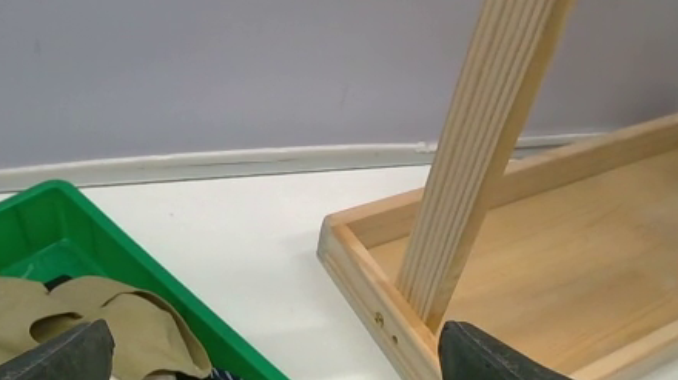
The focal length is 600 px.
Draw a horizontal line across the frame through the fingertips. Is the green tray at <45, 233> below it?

No.

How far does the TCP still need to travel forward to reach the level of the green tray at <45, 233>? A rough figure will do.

Roughly 27 centimeters.

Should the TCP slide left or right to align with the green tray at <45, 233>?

Left.

